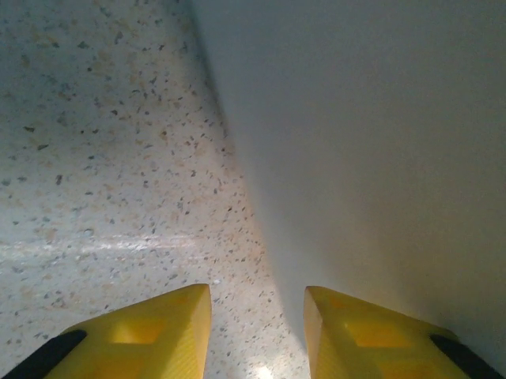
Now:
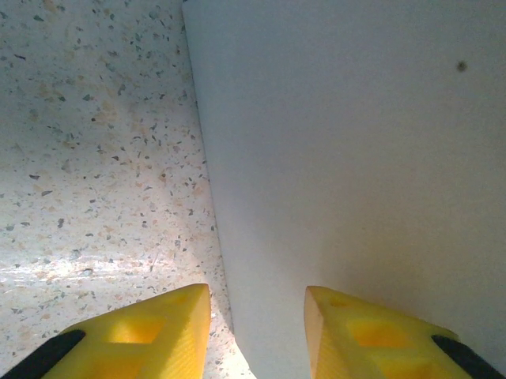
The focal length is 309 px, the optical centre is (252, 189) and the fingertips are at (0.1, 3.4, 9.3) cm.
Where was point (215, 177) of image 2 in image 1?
[219, 136]
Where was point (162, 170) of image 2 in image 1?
[163, 128]
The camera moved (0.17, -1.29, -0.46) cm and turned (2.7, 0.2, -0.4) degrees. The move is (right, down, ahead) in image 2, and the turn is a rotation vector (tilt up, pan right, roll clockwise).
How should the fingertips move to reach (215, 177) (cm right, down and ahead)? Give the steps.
In image 1: (219, 136)
Lens distortion: small
Without the rotation = (219, 136) rotated by (-2.7, -0.2, 0.4) degrees = (218, 151)
Disparity in y = 151 − 177 = -26 px
Pixels from centre = 151 − 189 = -38 px
Depth = (focal length × move down − pixels from centre × move ahead) ÷ disparity = (309 × (-1.29) − (-38) × (-0.46)) ÷ (-26) = (-398.61 − 17.48) ÷ (-26) = -416.09 ÷ (-26) = 16.0 cm
Right of the camera = (x − centre x) × depth ÷ focal length = (215 − 252) × 16.0 ÷ 309 = -1.9 cm
Down from the camera = (y − centre y) × depth ÷ focal length = (177 − 189) × 16.0 ÷ 309 = -0.6 cm
From the fingertips = (right, down, depth) − fingertips = (-1.9, -0.6, 16.0) − (0.1, 3.4, 9.3) = (-2.0, -4.0, 6.7) cm
Would the fingertips close on that exact spot? no
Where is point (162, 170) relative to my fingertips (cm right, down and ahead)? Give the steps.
In image 1: (163, 128)
Lens distortion: small
Without the rotation = (163, 128) rotated by (-2.7, -0.2, 0.4) degrees = (163, 142)
Disparity in y = 142 − 170 = -28 px
Pixels from centre = 142 − 189 = -47 px
Depth = (focal length × move down − pixels from centre × move ahead) ÷ disparity = (309 × (-1.29) − (-47) × (-0.46)) ÷ (-28) = (-398.61 − 21.62) ÷ (-28) = -420.23 ÷ (-28) = 15.0 cm
Right of the camera = (x − centre x) × depth ÷ focal length = (162 − 252) × 15.0 ÷ 309 = -4.4 cm
Down from the camera = (y − centre y) × depth ÷ focal length = (170 − 189) × 15.0 ÷ 309 = -0.9 cm
From the fingertips = (right, down, depth) − fingertips = (-4.4, -0.9, 15.0) − (0.1, 3.4, 9.3) = (-4.5, -4.3, 5.7) cm
Would the fingertips close on that exact spot? no
